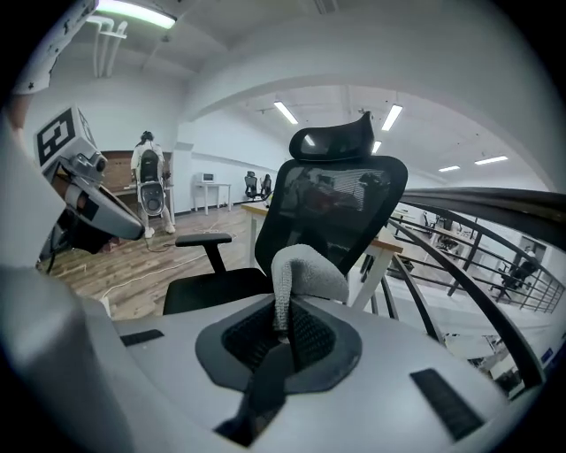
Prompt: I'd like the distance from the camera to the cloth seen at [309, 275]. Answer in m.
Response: Approximately 0.107 meters.

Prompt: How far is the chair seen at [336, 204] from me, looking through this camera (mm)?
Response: About 354 millimeters.

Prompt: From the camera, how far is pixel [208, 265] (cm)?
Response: 128.1 centimeters from the camera.

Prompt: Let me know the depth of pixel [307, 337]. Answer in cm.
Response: 7.3 centimeters or so.

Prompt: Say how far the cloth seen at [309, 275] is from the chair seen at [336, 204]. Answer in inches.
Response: I'd say 11.7 inches.

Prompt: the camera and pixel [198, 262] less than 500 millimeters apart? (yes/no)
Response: no

